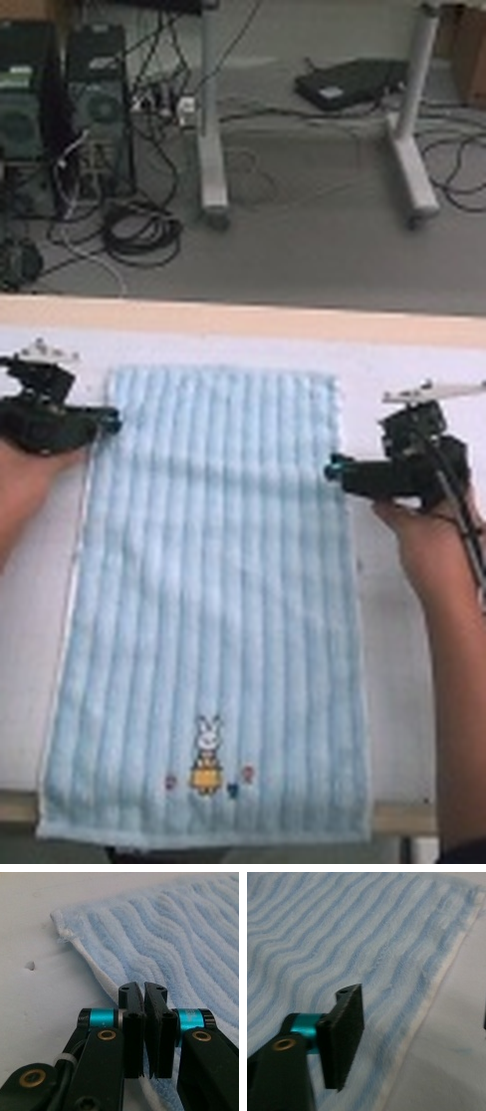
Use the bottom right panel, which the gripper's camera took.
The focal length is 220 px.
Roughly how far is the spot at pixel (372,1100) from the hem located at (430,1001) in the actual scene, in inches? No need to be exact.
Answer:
3 in
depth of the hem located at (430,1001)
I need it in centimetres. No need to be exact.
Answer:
14 cm
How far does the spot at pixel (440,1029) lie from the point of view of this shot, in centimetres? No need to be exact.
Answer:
13 cm
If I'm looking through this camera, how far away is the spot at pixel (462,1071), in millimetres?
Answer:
116 mm
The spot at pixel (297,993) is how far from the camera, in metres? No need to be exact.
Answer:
0.17 m
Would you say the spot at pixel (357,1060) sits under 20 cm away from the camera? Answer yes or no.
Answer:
yes
